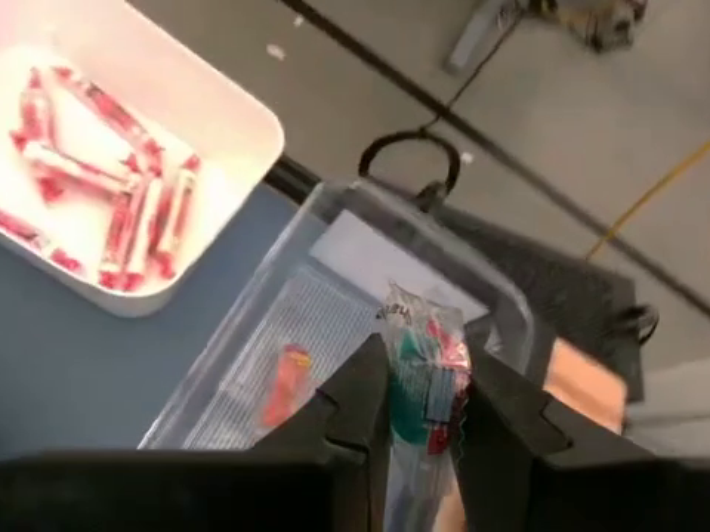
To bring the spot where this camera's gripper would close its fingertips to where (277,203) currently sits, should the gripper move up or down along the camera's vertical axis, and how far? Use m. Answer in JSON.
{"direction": "up", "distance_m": 0.066}

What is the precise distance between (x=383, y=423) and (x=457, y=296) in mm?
239

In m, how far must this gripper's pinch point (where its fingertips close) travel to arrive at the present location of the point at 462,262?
0.186

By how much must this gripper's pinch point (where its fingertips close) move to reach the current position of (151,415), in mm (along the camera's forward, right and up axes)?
(174, -133, -68)

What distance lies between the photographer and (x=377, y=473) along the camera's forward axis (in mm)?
67

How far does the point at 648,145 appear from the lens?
83.29 inches

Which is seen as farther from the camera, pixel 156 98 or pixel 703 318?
pixel 703 318

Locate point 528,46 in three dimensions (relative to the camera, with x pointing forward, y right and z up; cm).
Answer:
(198.6, 73.4, 92.7)

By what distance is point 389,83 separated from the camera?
1.600 m

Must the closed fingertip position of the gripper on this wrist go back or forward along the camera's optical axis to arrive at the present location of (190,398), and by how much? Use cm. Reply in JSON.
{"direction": "forward", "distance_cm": 18.3}

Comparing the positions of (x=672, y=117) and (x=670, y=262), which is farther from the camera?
(x=672, y=117)

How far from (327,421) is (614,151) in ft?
7.486

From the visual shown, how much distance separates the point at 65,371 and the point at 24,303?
45 mm

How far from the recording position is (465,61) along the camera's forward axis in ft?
5.756

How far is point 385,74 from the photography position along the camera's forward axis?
1609 mm

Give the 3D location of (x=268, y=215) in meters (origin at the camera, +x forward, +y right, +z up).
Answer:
(0.354, -0.063, 0.037)

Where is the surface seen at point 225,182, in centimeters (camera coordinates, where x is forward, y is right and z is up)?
(33.2, -8.8, 5.7)

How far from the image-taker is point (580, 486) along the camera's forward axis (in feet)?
0.157

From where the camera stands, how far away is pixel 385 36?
65.76 inches

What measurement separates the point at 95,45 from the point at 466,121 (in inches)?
60.29

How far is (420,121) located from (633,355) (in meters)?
1.030

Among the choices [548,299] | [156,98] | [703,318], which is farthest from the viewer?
[703,318]

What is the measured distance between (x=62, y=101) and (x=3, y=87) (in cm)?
3.2

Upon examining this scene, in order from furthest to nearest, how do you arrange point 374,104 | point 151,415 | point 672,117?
point 672,117 → point 374,104 → point 151,415

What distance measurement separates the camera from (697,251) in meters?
2.014

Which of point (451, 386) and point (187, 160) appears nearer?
point (451, 386)

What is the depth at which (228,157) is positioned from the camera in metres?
0.319
